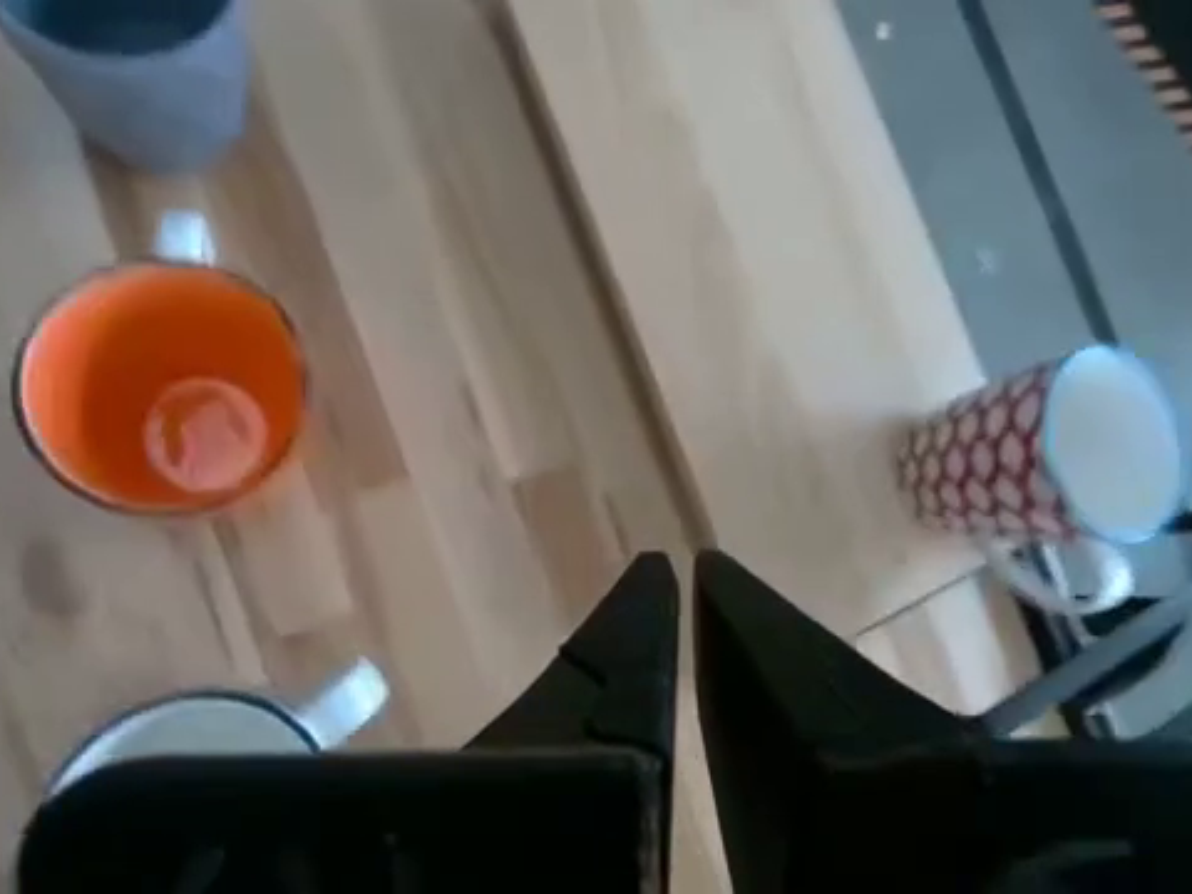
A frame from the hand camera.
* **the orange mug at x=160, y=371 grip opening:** 8.6cm.
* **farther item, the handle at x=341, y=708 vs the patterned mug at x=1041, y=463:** The patterned mug.
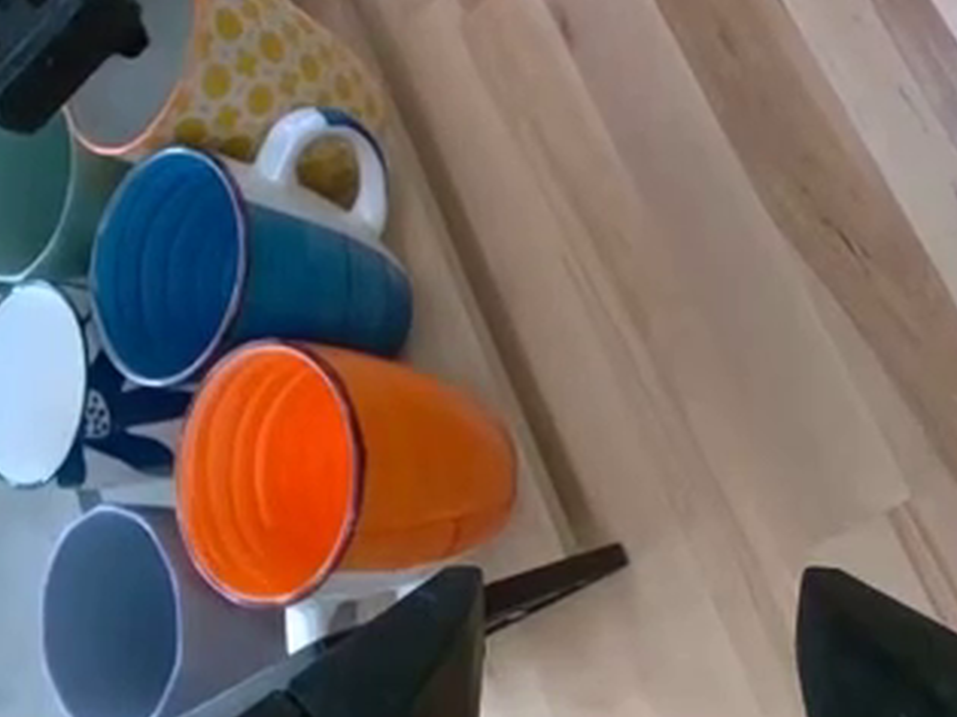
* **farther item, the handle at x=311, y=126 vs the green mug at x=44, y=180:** The green mug.
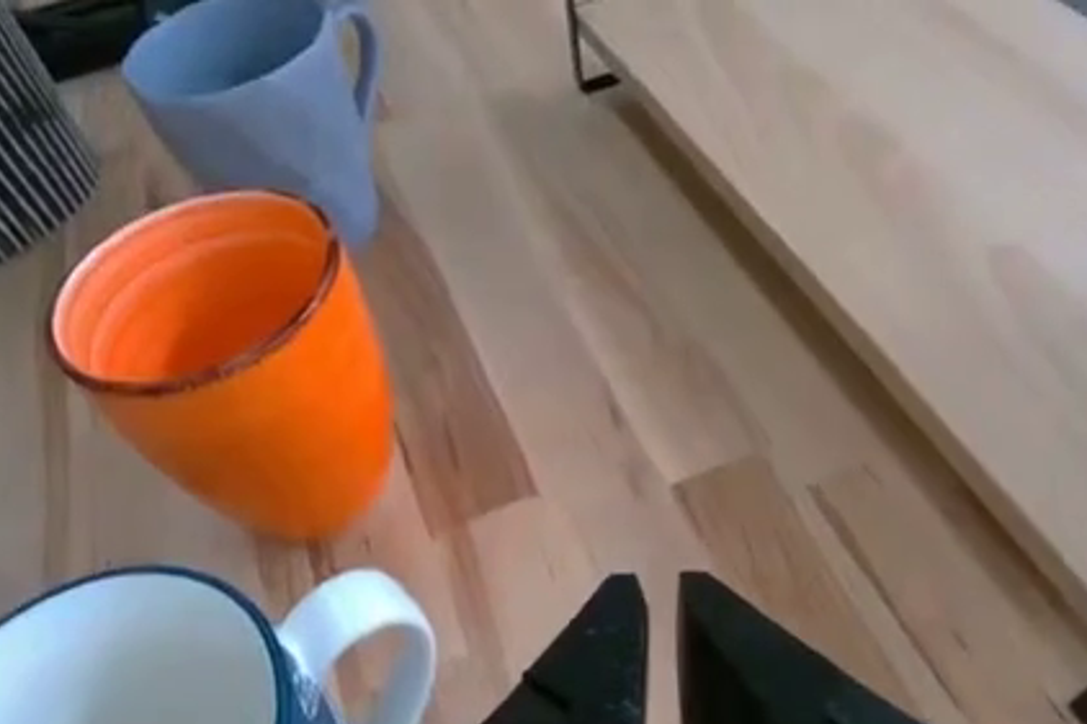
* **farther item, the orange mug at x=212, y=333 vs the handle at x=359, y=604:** The orange mug.
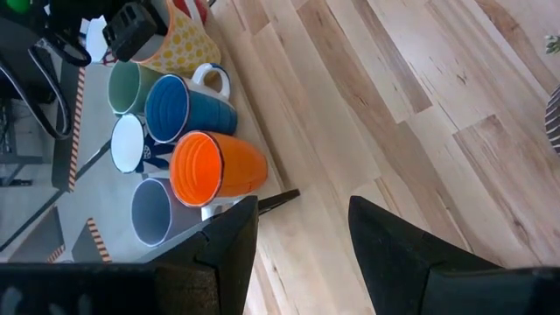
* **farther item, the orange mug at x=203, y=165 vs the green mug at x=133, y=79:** The green mug.
